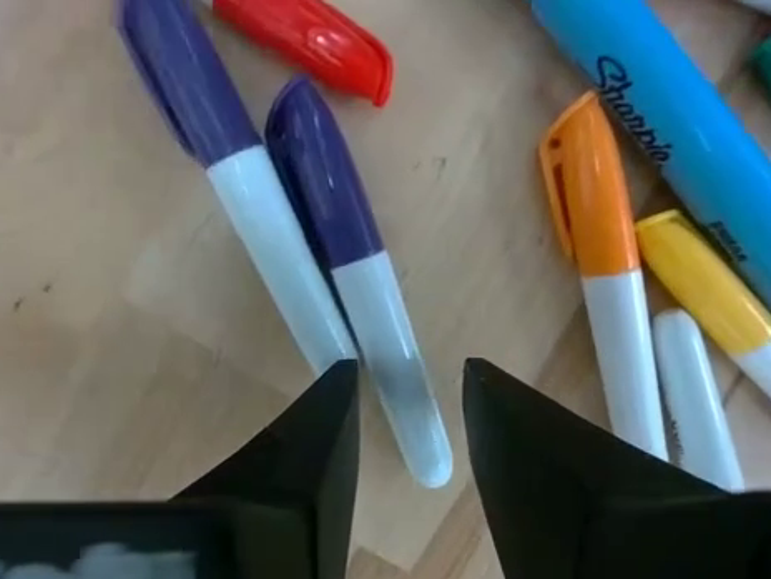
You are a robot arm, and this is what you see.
Query: If x runs from the photo's left edge rightward, is the loose red cap at pixel x=304, y=44's x minus the fat light-blue marker at pixel x=697, y=163's x positive?
Result: no
Query: On a mirror-reversed display of this view, which side of the purple-capped white marker at pixel x=353, y=275 would the fat light-blue marker at pixel x=697, y=163 show up on, left or right?
Result: left
Query: Wiping the photo from its right edge toward its left edge, which gets reached sooner, the orange-capped white marker at pixel x=602, y=263 or the loose red cap at pixel x=304, y=44?
Result: the orange-capped white marker
Query: Trimming a strip off just one side edge, which side, right or left, would you crop to cut out the orange-capped white marker at pixel x=602, y=263 but keep the purple-capped white marker at pixel x=353, y=275?
Result: right
